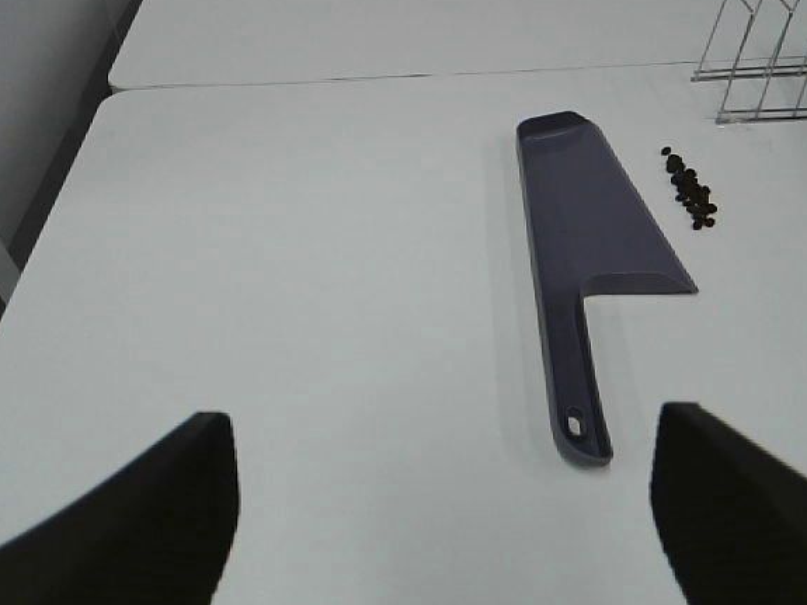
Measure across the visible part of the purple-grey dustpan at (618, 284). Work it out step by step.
Physical size ≈ 11.5 cm
Edges: (536, 294), (689, 276)
Size in pixels = sqrt((689 - 536)^2 + (294 - 276)^2) = 154 px
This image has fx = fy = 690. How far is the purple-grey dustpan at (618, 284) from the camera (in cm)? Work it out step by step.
Distance = focal length * physical size / size in pixels = 690 * 11.5 / 154 = 51.5 cm
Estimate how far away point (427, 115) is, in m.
0.660
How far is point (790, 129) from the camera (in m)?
0.647
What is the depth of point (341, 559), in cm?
36.4
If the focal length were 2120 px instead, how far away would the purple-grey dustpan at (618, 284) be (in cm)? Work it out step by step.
Distance = focal length * physical size / size in pixels = 2120 * 11.5 / 154 = 158.3 cm
